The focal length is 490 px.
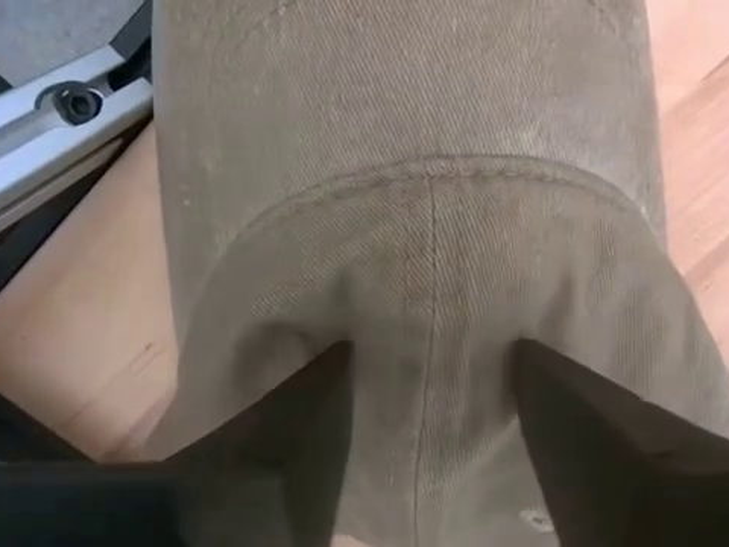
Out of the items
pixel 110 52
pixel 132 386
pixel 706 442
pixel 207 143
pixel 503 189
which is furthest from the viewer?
pixel 132 386

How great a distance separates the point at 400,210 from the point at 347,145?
0.70 inches

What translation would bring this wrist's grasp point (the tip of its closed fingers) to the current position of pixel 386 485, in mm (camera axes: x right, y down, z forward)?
(-12, 29, 2)

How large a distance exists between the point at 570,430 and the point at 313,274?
5.6 cm

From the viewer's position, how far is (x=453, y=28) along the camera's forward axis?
0.325ft

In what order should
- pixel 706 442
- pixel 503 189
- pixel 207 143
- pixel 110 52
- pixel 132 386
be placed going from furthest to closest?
pixel 132 386, pixel 110 52, pixel 207 143, pixel 503 189, pixel 706 442

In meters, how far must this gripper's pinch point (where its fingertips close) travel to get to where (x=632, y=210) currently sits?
0.058

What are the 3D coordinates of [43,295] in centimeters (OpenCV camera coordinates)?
(-10.2, 0.7, 16.1)

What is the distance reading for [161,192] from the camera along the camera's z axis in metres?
0.140

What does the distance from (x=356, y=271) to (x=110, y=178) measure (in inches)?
3.74

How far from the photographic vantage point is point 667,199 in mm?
152

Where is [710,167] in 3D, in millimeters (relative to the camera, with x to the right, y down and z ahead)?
(109, -33, 149)

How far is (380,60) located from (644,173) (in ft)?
0.243

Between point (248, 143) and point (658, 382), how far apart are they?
0.353 ft

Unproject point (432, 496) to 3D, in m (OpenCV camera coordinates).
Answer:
(0.015, 0.051, 0.111)

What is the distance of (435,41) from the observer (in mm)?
99

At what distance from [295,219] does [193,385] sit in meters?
0.048

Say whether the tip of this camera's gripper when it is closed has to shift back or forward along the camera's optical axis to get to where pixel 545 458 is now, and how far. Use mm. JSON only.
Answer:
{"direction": "back", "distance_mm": 21}

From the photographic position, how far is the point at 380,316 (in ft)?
0.331

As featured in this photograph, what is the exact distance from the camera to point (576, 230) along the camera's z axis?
0.103 meters

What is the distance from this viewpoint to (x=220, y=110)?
115mm

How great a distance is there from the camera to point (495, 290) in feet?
0.328

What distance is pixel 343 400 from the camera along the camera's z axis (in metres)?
0.086

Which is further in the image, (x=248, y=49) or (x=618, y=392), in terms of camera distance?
(x=248, y=49)

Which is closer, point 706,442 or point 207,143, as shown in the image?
point 706,442

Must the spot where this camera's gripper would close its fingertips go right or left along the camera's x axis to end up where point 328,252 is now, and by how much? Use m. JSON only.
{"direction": "left", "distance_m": 0.024}

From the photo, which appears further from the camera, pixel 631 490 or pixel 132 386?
pixel 132 386
